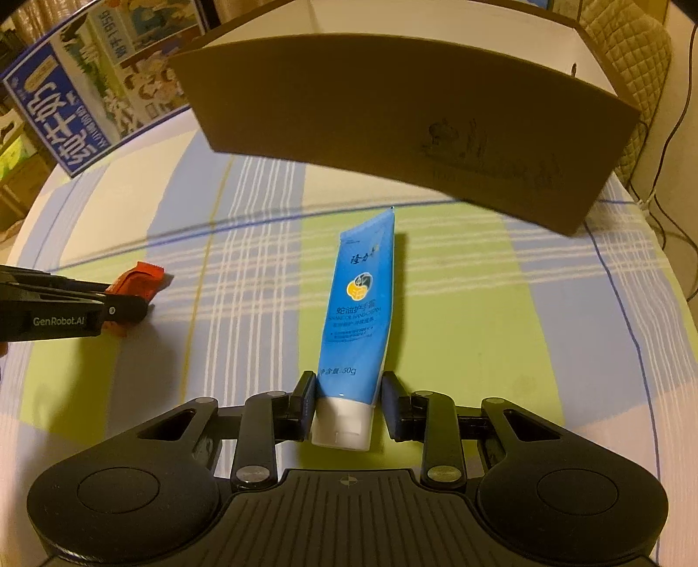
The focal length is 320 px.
Assess if the surface at (469,280) is at a larger distance from the camera than the blue hand-cream tube at (360,305).

yes

Which is nearest the camera out of the surface at (208,253) and the brown cardboard box at (393,122)?

the brown cardboard box at (393,122)

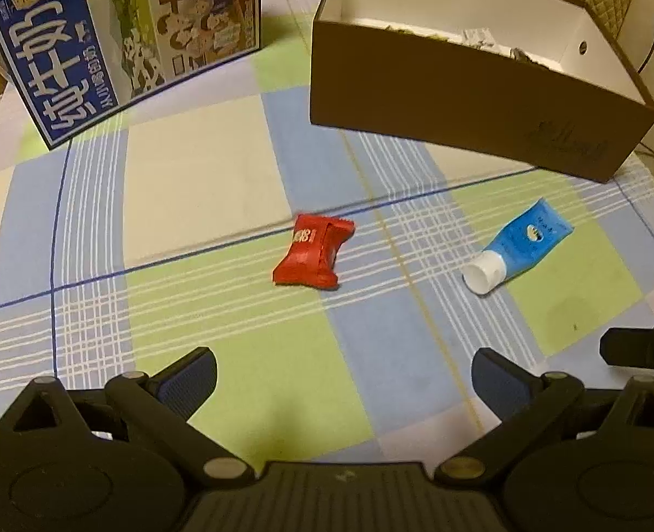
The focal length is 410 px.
Assess if the red snack packet at (313,253) is at a larger distance from the camera than the surface at (503,160).

no

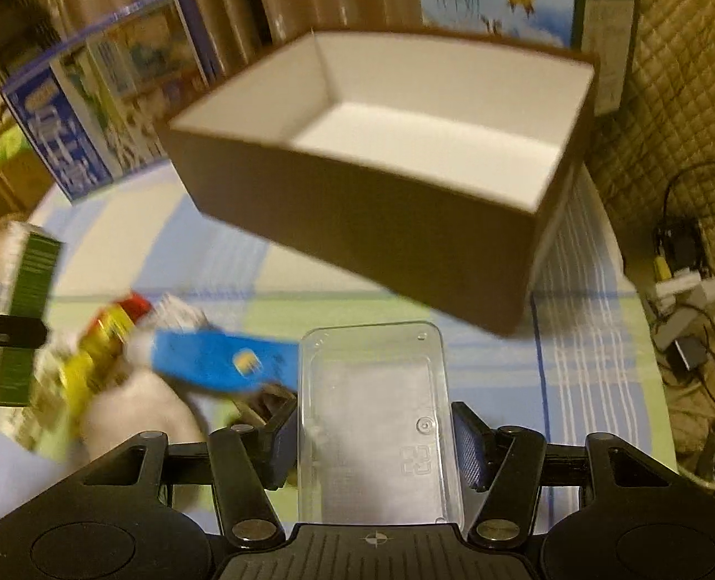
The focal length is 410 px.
Assess if the blue milk carton at (99,110) is at a larger distance from the camera than the surface at (471,429).

yes

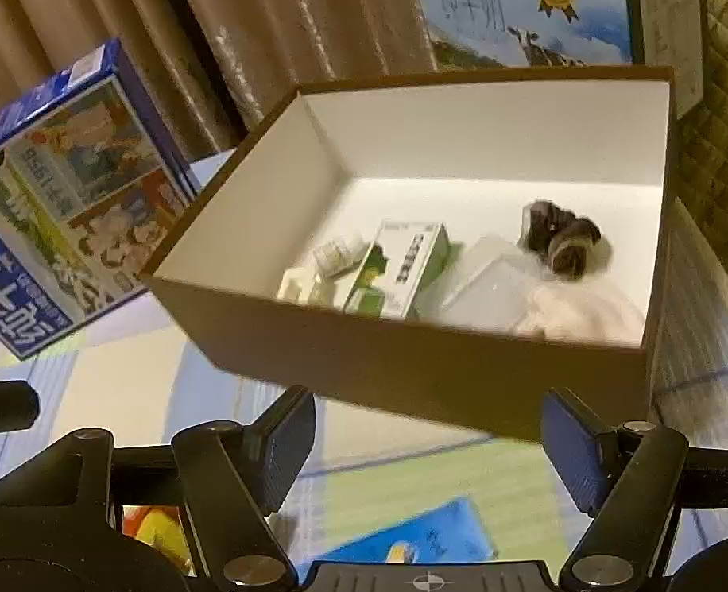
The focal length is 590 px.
Assess if the surface at (649,29) is at a larger distance from the camera than the surface at (474,528).

yes

